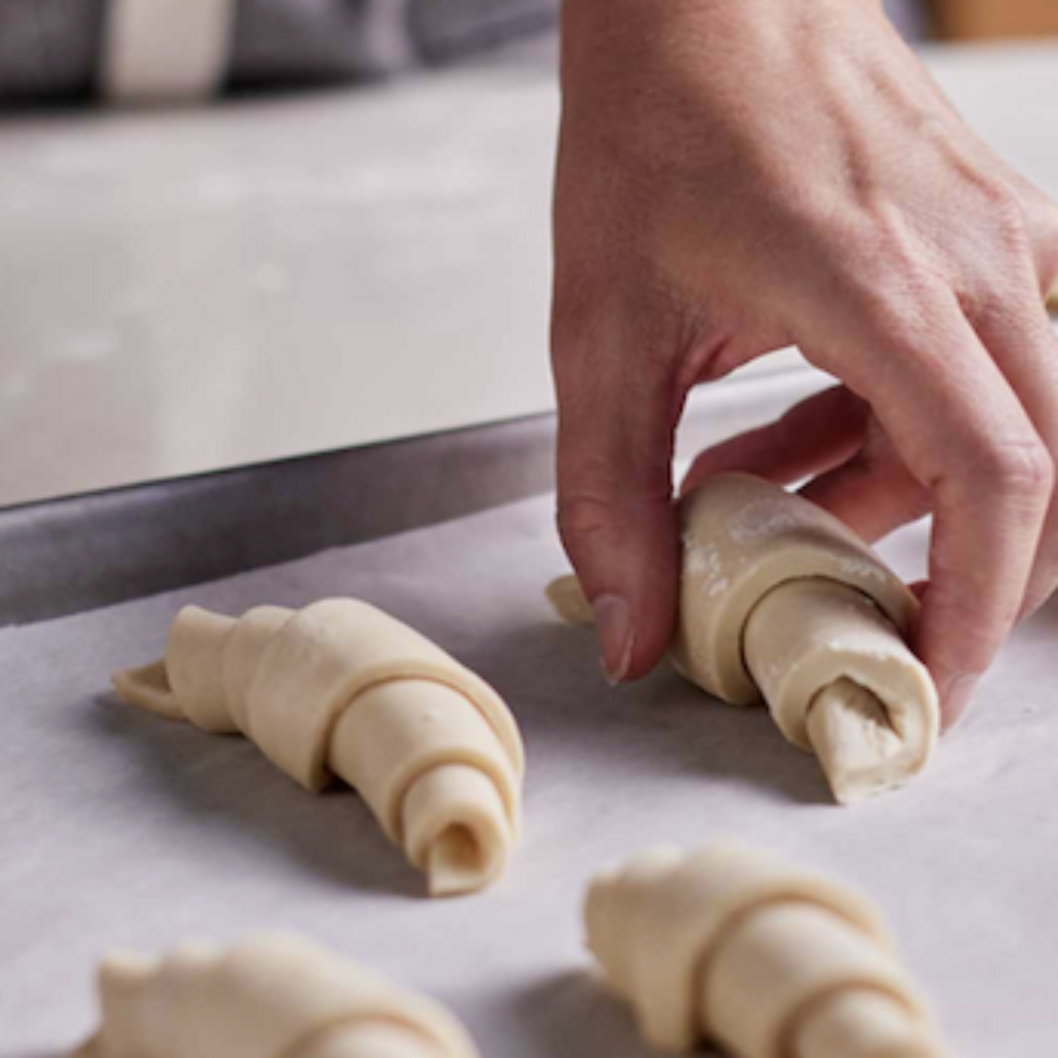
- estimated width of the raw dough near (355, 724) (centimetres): 3.7
